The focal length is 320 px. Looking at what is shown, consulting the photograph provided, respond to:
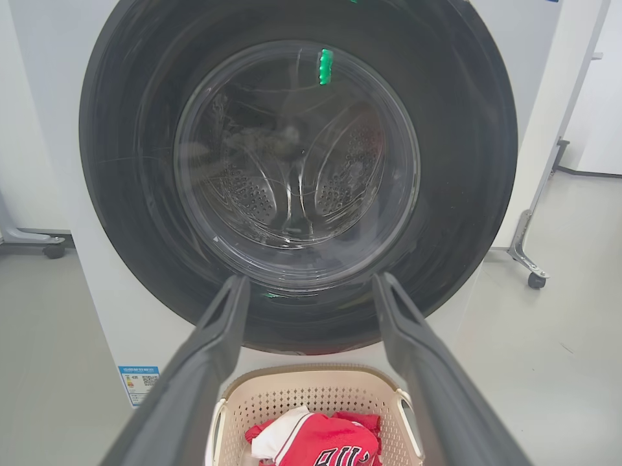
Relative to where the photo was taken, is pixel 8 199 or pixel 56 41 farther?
pixel 8 199

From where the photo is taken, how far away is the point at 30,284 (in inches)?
34.19

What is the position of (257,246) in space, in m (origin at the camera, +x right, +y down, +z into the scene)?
(-0.078, 0.022, 0.474)

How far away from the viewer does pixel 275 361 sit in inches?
20.16

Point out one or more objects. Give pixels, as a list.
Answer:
- glass [299,175]

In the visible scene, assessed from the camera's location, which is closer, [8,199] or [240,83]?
[240,83]

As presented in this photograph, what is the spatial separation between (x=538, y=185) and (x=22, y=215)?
1.604 meters

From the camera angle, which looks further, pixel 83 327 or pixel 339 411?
pixel 83 327

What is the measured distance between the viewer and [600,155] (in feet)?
8.903

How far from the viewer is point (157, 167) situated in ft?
1.216

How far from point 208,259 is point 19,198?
2.740 feet

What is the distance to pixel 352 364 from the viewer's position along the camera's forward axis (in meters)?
0.527

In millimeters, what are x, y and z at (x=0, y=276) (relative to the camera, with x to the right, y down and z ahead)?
(-910, 127, 889)

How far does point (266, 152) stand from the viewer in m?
0.425

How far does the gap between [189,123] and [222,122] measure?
0.040 metres

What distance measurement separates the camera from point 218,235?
44.0 centimetres

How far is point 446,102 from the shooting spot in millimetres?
330

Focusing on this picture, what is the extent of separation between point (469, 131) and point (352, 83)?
138 millimetres
